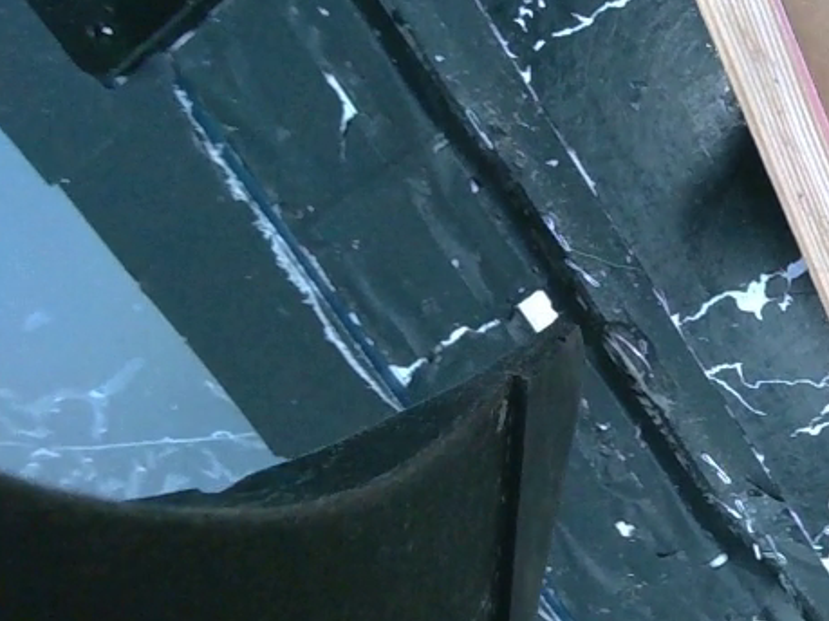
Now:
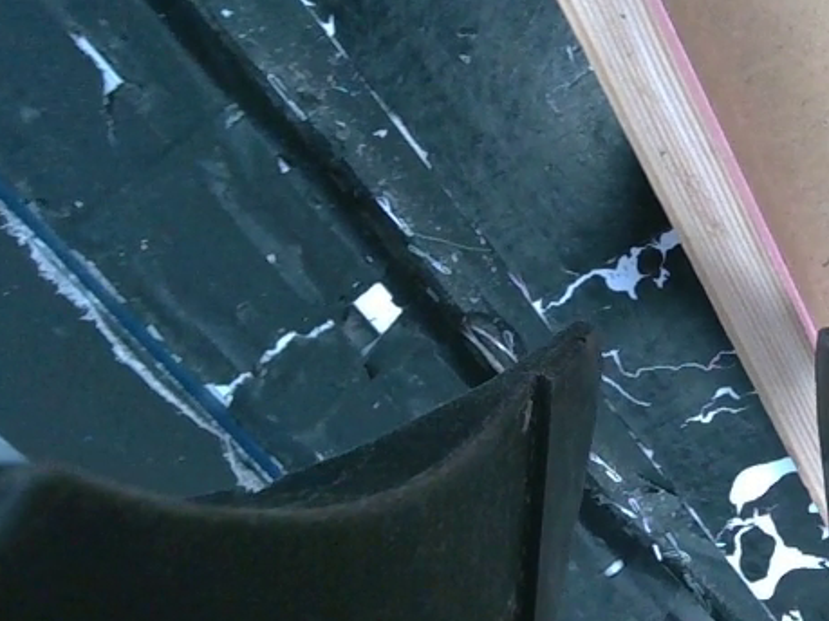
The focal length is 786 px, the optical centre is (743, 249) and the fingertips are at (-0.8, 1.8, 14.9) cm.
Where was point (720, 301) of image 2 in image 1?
out of view
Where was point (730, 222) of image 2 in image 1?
out of view
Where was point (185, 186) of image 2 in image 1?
[394, 199]
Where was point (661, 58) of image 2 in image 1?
[805, 116]
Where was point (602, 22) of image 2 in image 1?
[758, 85]
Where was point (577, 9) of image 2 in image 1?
[738, 73]
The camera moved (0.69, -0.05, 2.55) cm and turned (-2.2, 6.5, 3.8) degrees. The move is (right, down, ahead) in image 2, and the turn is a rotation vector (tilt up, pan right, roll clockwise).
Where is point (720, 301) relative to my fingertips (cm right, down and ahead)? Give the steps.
Match in image 1: out of view, so can't triangulate
Depth by eye ≈ 15.9 cm
Right of the camera = (x − centre x) × depth ÷ focal length = (720 − 743) × 15.9 ÷ 786 = -0.5 cm
Down from the camera = (y − centre y) × depth ÷ focal length = (301 − 249) × 15.9 ÷ 786 = 1.1 cm
Offset = (right, down, depth) − fingertips = (-0.5, 1.1, 15.9) − (-0.8, 1.8, 14.9) = (0.3, -0.7, 1.0) cm
If I closed now, would that point be between the fingertips? maybe
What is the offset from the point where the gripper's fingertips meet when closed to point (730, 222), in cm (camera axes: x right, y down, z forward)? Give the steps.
Match in image 1: out of view, so can't triangulate
Depth by eye ≈ 15.3 cm
Right of the camera = (x − centre x) × depth ÷ focal length = (730 − 743) × 15.3 ÷ 786 = -0.3 cm
Down from the camera = (y − centre y) × depth ÷ focal length = (222 − 249) × 15.3 ÷ 786 = -0.5 cm
Offset = (right, down, depth) − fingertips = (-0.3, -0.5, 15.3) − (-0.8, 1.8, 14.9) = (0.5, -2.3, 0.4) cm
If I closed now, would that point be between the fingertips? no
